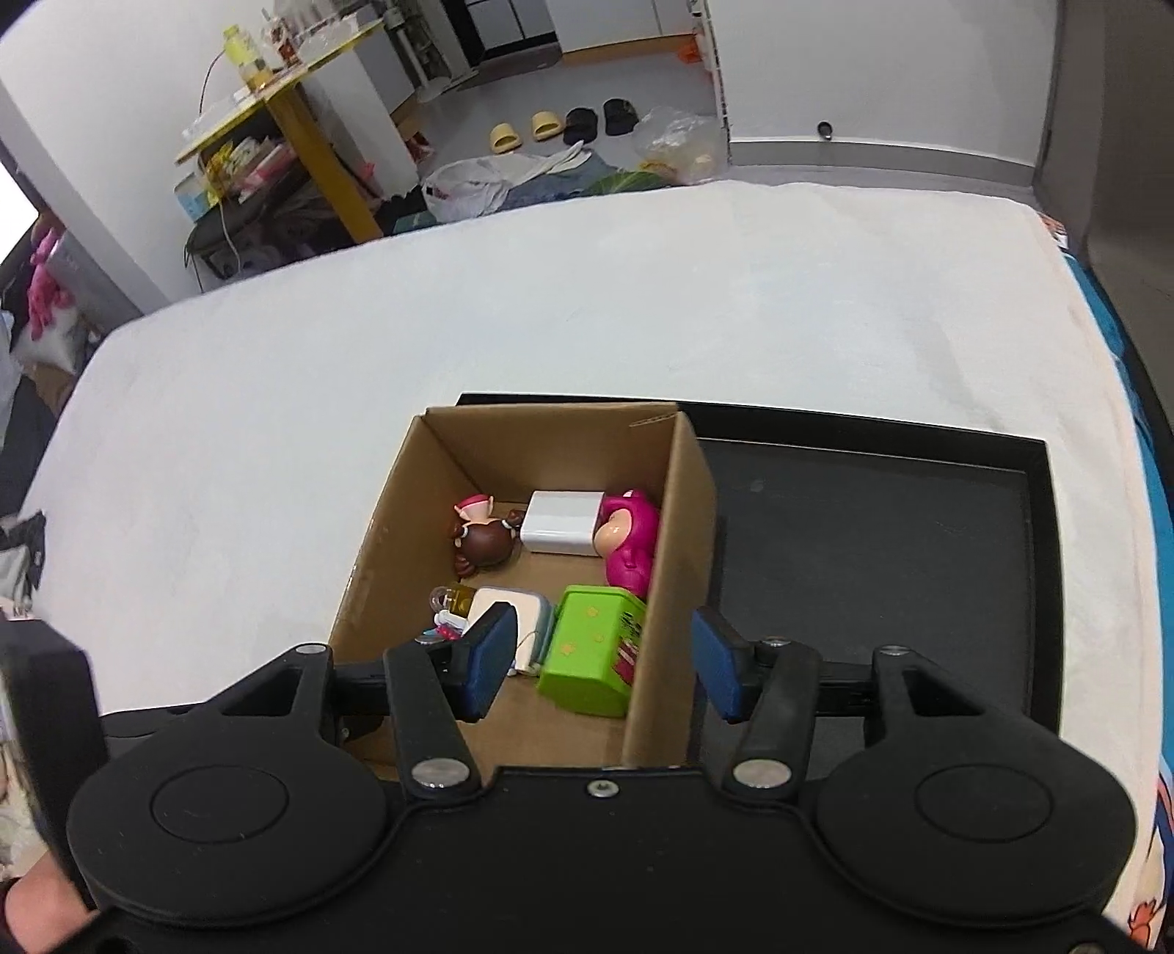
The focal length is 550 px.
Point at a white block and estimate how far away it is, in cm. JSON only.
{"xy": [560, 521], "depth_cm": 30.8}
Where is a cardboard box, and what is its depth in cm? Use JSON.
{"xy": [507, 452], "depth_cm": 29.5}
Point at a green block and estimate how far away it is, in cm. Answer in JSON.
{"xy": [588, 671], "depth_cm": 22.5}
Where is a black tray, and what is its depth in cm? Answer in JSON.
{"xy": [862, 534], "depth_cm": 28.9}
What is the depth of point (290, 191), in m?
1.137
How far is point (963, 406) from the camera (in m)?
0.306
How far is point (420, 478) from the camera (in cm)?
28.8
